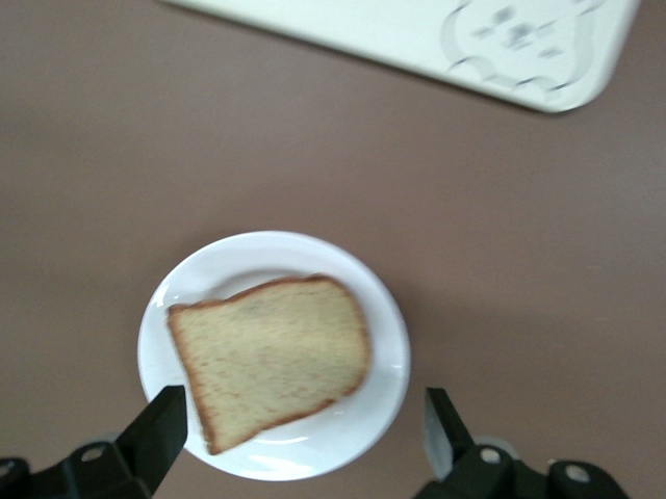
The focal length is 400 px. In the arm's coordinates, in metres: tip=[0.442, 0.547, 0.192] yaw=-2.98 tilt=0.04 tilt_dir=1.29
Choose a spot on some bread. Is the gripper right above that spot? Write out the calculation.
Bread: pixel (269, 353)
Spot straight below the gripper: (323, 297)
Gap right in the image ≈ -0.042 m
Gap up in the image ≈ -0.042 m
Image right, in the arm's axes = (cos(yaw), sin(yaw)) = (cos(-2.98), sin(-2.98)) = (-0.987, -0.161)
Image up, in the arm's axes = (-sin(yaw), cos(yaw)) = (0.161, -0.987)
Move = gap right × image right + gap up × image up = -0.042 × (-0.987, -0.161) + (-0.042) × (0.161, -0.987) = (0.035, 0.048) m
New position = tip + move = (0.442, 0.547) + (0.035, 0.048) = (0.477, 0.595) m
Distance to move = √(0.035² + 0.048²) = 0.059 m
Lined up (within 0.02 m)? 0.059 ≥ 0.02, so no
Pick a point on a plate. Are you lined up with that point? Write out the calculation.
Plate: pixel (308, 447)
Spot straight below the gripper: (323, 297)
Gap right in the image ≈ -0.017 m
Gap up in the image ≈ -0.146 m
Image right, in the arm's axes = (cos(yaw), sin(yaw)) = (cos(-2.98), sin(-2.98)) = (-0.987, -0.161)
Image up, in the arm's axes = (-sin(yaw), cos(yaw)) = (0.161, -0.987)
Move = gap right × image right + gap up × image up = -0.017 × (-0.987, -0.161) + (-0.146) × (0.161, -0.987) = (-0.007, 0.147) m
New position = tip + move = (0.442, 0.547) + (-0.007, 0.147) = (0.435, 0.694) m
Distance to move = √((-0.007)² + 0.147²) = 0.147 m
Lined up (within 0.02 m)? 0.147 ≥ 0.02, so no
